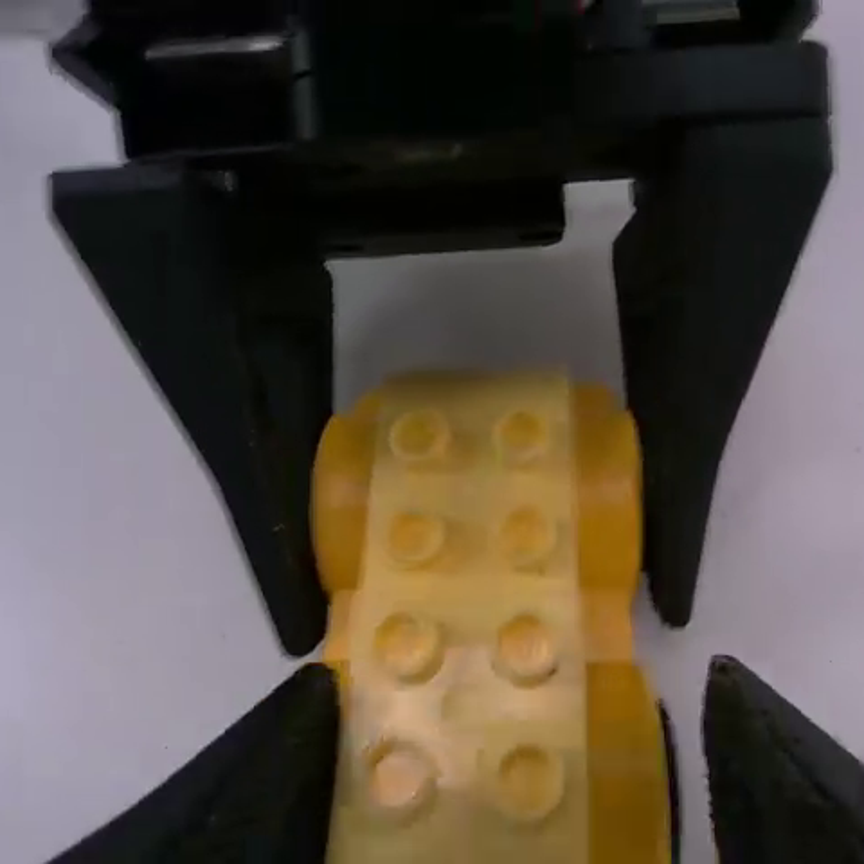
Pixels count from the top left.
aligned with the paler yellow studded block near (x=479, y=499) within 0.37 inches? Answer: no
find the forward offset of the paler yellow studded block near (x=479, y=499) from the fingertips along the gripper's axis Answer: Approximately 2.1 centimetres.
